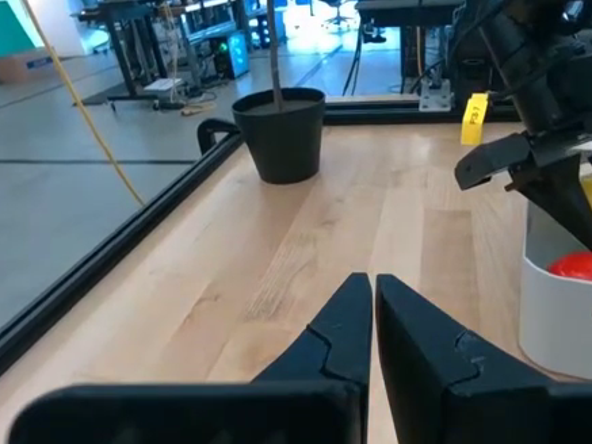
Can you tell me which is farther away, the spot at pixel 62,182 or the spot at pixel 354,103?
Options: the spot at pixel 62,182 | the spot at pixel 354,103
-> the spot at pixel 62,182
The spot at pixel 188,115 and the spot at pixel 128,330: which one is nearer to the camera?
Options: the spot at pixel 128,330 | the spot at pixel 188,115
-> the spot at pixel 128,330
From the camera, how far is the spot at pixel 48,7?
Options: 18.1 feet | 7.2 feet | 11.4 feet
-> 18.1 feet
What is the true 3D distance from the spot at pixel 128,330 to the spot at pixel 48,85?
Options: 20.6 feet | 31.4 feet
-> 20.6 feet
